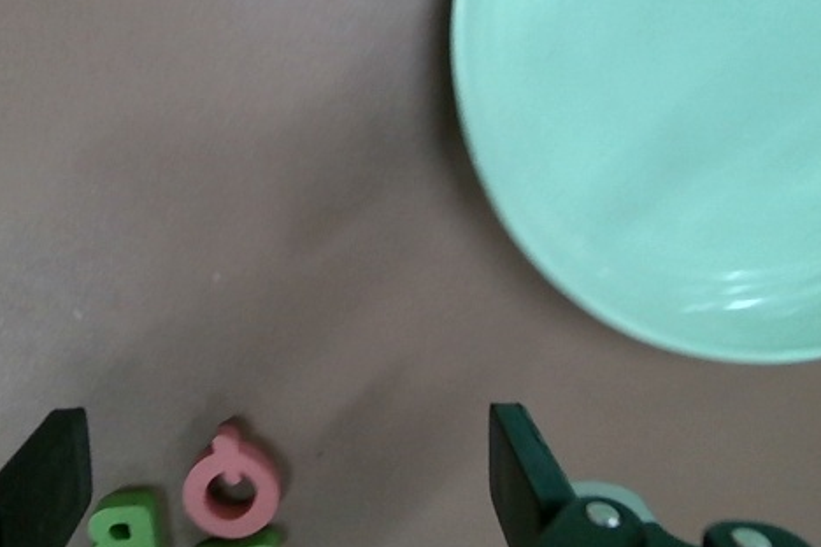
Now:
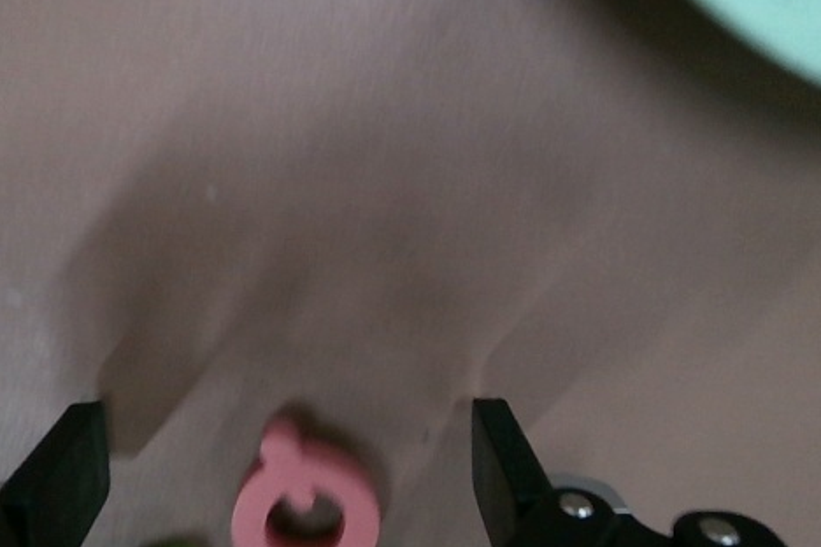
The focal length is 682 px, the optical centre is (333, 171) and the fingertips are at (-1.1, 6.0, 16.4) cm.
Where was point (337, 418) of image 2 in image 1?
[265, 432]
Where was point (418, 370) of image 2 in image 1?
[324, 412]
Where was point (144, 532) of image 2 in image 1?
[125, 478]
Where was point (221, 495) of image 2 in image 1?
[181, 465]
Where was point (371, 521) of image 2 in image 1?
[273, 500]
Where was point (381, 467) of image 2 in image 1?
[287, 467]
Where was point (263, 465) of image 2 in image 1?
[212, 452]
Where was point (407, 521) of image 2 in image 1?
[297, 505]
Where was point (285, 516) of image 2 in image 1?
[219, 486]
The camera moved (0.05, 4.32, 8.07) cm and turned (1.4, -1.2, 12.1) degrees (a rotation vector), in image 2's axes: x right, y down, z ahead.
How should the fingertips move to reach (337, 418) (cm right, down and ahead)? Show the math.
Same point in image 1: (265, 432)
Lens distortion: small
With the camera's turn undone = (265, 432) rotated by (-1.4, 1.2, -12.1) degrees = (337, 458)
Parallax in y = 458 - 418 = 40 px
Pixels from centre = 458 - 171 = 287 px
Depth = (focal length * move down - pixels from centre * move ahead) / parallax = (682 * 4.32 - 287 * 8.07) / 40 = (2946.24 - 2316.09) / 40 = 630.15 / 40 = 15.8 cm
Right of the camera = (x - centre x) * depth / focal length = (337 - 333) * 15.8 / 682 = 0.1 cm
Down from the camera = (y - centre y) * depth / focal length = (418 - 171) * 15.8 / 682 = 5.7 cm
Offset = (right, down, depth) - fingertips = (0.1, 5.7, 15.8) - (-1.1, 6.0, 16.4) = (1.2, -0.3, -0.6) cm
Between the fingers? yes
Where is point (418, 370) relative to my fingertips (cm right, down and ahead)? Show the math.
Same point in image 1: (324, 412)
Lens distortion: small
With the camera's turn undone = (324, 412) rotated by (-1.4, 1.2, -12.1) degrees = (391, 426)
Parallax in y = 426 - 370 = 56 px
Pixels from centre = 426 - 171 = 255 px
Depth = (focal length * move down - pixels from centre * move ahead) / parallax = (682 * 4.32 - 255 * 8.07) / 56 = (2946.24 - 2057.85) / 56 = 888.39 / 56 = 15.9 cm
Right of the camera = (x - centre x) * depth / focal length = (418 - 333) * 15.9 / 682 = 2.0 cm
Down from the camera = (y - centre y) * depth / focal length = (370 - 171) * 15.9 / 682 = 4.6 cm
Offset = (right, down, depth) - fingertips = (2.0, 4.6, 15.9) - (-1.1, 6.0, 16.4) = (3.1, -1.4, -0.5) cm
Between the fingers? maybe
